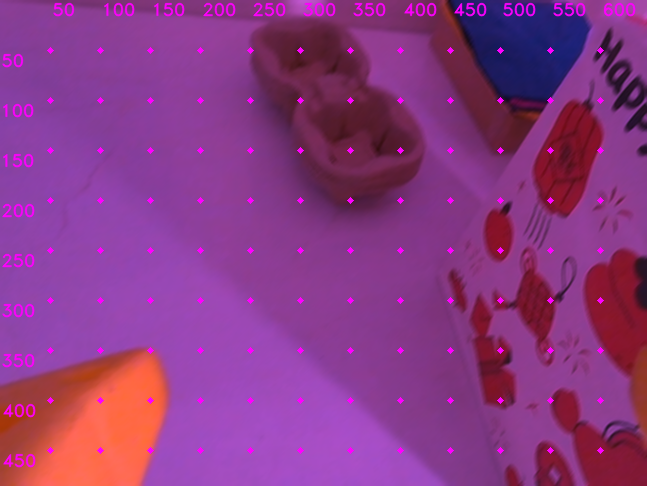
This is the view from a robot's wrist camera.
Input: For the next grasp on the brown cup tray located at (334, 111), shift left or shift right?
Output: left
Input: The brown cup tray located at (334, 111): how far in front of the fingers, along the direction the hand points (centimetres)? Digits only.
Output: 35.2
